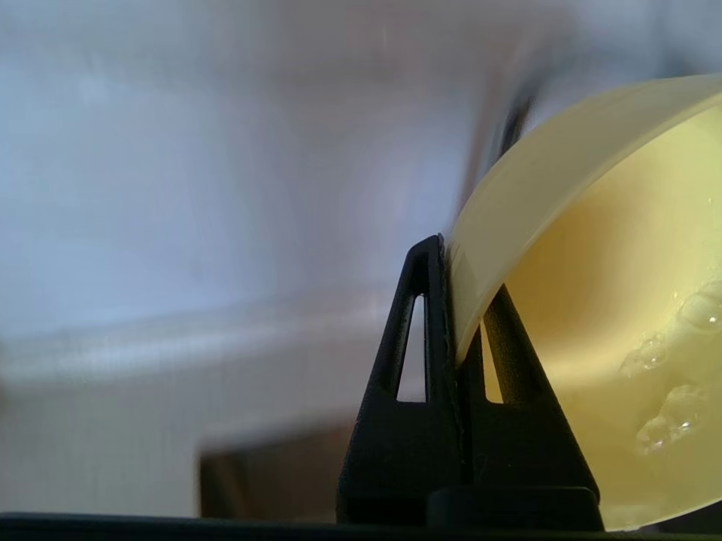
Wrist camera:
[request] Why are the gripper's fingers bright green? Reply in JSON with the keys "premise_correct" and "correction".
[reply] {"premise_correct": false, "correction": "The gripper's fingers are black, not bright green."}
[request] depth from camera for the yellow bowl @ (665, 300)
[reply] 15.7 centimetres
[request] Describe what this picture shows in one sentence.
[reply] A black two-fingered gripper is at the rim of a pale yellow bowl with some clear bubbles or drops inside, against a blurry, light-coloured background.
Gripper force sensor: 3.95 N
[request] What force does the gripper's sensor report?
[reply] 3.95 N
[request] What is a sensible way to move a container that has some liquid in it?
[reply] Keep it level and move slowly.
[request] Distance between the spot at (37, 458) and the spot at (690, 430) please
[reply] 48.8 centimetres
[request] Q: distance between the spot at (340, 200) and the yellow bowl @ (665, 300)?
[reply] 31.2 centimetres
